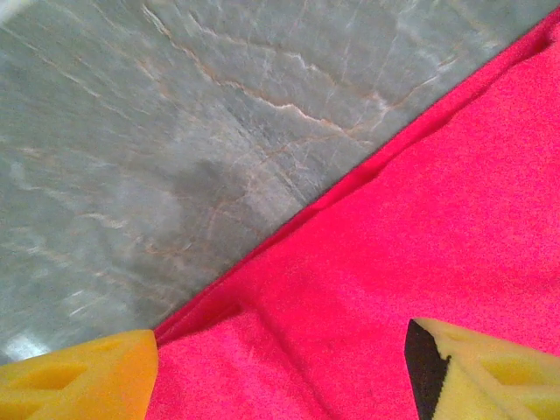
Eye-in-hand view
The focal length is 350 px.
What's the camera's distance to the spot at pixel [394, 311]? Approximately 6.6 in
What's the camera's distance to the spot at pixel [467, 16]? Approximately 6.5 in
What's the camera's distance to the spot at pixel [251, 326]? Approximately 6.1 in
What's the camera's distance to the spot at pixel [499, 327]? Approximately 7.1 in
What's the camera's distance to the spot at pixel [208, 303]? Approximately 5.9 in
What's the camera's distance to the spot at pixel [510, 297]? Approximately 7.1 in
